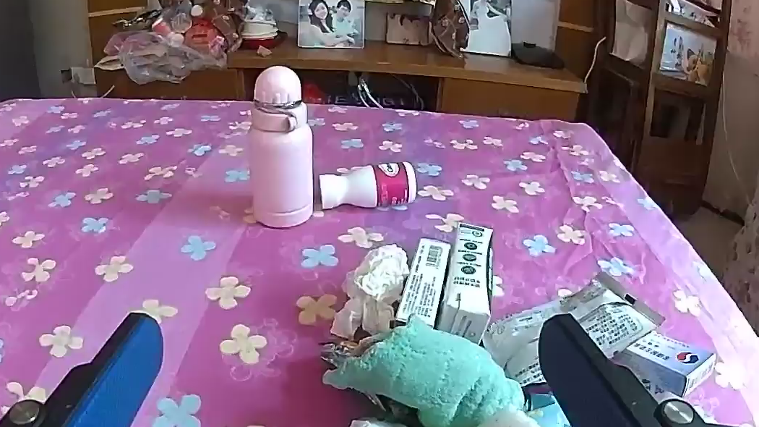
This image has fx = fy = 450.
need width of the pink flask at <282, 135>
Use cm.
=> Roughly 6.5 cm
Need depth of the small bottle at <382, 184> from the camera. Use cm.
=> Roughly 50.0 cm
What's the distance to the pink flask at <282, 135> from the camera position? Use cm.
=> Roughly 43.5 cm
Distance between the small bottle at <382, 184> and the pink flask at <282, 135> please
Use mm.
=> Roughly 132 mm
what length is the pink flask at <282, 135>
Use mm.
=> Roughly 170 mm
